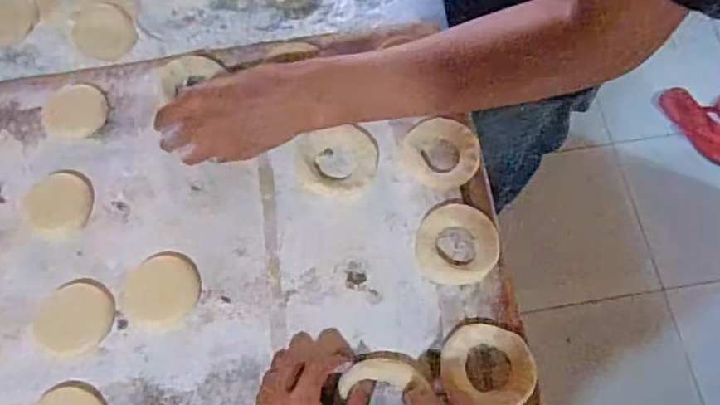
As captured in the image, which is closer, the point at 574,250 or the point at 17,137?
the point at 17,137

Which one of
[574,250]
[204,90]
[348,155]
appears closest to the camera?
[204,90]

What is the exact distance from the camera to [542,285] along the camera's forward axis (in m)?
1.56

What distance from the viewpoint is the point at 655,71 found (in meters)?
1.82

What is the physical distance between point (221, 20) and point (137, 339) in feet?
1.23

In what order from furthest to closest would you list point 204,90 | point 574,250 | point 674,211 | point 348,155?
1. point 674,211
2. point 574,250
3. point 348,155
4. point 204,90

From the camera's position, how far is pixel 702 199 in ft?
5.89

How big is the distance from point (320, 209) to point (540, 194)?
1.10 metres

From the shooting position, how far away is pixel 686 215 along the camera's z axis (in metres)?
1.84

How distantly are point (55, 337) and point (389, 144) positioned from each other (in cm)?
35.1

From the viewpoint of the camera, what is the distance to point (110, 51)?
0.70 m

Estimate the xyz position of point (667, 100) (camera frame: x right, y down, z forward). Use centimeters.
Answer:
(86.2, -28.7, 174.9)

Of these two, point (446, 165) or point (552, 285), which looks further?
point (552, 285)

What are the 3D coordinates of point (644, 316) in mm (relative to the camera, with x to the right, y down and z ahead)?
(650, 261, 1426)

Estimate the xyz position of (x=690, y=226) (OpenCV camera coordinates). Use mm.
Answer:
(976, 70, 1841)

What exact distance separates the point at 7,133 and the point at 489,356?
1.714ft

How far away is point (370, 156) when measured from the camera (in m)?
0.61

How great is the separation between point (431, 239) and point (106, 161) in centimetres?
32.7

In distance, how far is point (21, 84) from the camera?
0.66m

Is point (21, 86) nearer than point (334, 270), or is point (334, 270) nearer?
point (334, 270)

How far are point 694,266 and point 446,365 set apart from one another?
63.20 inches

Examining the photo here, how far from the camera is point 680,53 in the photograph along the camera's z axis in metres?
1.77

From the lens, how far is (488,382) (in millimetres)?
532
